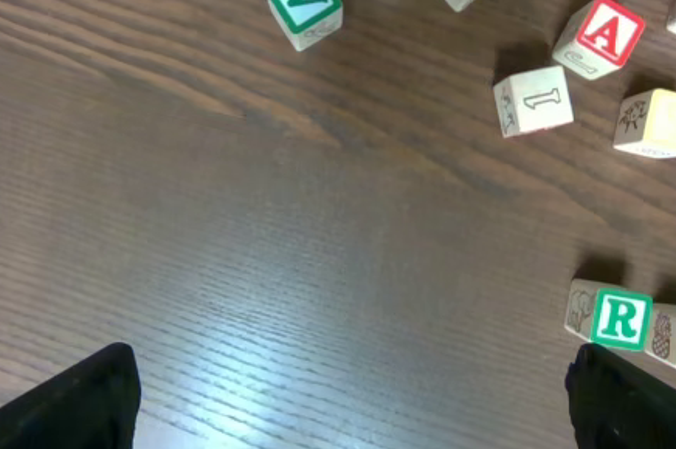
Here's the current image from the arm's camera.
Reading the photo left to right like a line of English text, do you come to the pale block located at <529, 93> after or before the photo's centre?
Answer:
after
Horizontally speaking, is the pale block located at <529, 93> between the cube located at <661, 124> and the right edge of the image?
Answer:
no
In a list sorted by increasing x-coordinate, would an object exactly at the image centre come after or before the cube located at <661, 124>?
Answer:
before
